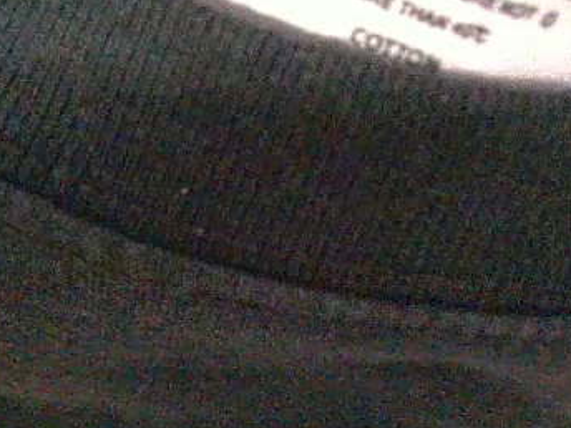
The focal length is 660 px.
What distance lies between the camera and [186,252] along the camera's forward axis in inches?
2.78

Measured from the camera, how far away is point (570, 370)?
77 mm

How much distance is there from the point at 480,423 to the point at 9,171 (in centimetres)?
6.4

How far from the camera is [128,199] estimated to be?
2.70 inches

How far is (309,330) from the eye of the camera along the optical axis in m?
0.07

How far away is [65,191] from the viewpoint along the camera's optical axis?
6.8 cm

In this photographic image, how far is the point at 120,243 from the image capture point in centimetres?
6.9

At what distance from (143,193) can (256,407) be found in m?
0.03

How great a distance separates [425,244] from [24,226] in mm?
43

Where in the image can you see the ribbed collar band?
(239,135)

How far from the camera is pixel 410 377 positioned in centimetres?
8.0

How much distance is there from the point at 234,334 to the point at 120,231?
0.02 m

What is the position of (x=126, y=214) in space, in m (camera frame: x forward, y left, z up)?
(0.069, 0.017, 0.000)

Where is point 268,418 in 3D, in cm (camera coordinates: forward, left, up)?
(8.8, 0.2, -2.7)

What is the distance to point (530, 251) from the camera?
0.07m
